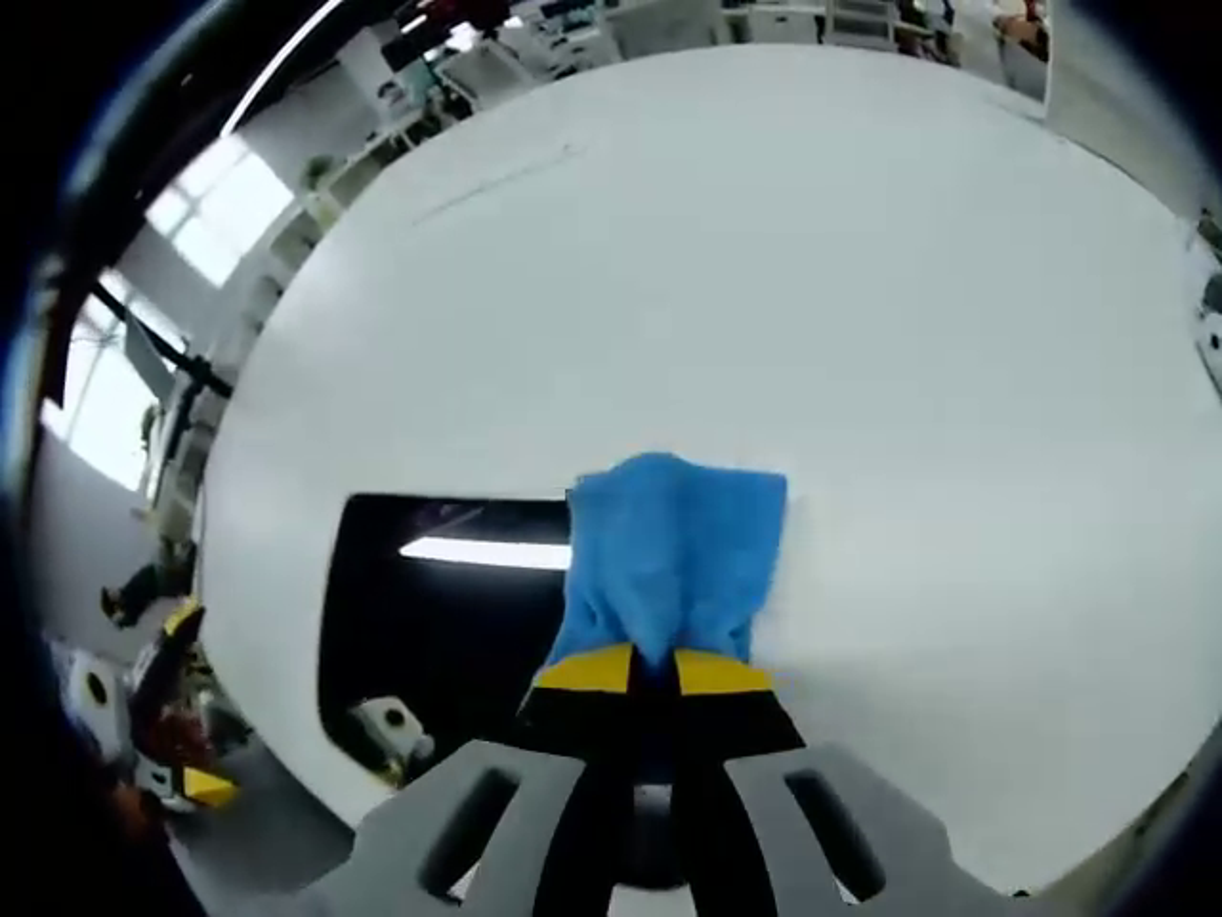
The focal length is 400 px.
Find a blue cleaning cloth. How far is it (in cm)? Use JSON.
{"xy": [676, 539], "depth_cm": 11.2}
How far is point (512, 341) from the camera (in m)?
0.22
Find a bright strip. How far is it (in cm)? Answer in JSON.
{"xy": [430, 549], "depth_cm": 17.3}
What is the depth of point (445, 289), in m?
0.27
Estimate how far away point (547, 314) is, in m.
0.22
